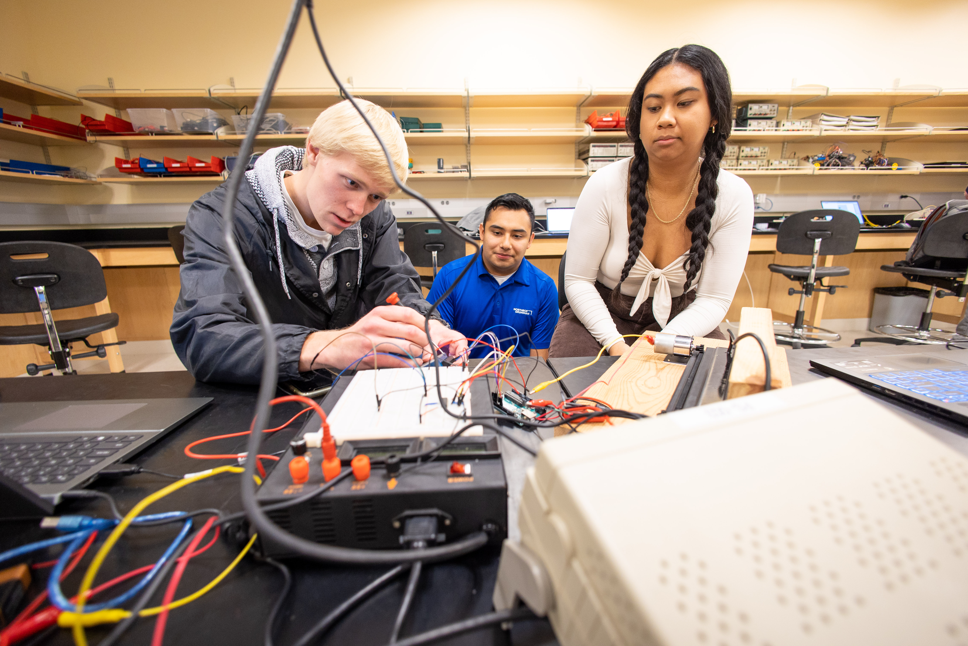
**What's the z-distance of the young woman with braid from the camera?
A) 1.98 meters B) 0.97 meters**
B

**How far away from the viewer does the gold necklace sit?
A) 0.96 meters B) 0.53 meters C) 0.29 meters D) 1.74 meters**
A

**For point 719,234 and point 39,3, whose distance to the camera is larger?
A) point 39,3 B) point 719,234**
A

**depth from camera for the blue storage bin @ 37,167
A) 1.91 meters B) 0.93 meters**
A

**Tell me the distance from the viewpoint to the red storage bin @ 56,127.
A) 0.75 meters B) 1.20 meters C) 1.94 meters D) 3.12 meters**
C

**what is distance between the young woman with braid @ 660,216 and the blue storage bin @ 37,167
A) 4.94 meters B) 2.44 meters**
B

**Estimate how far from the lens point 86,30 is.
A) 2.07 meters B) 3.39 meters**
A

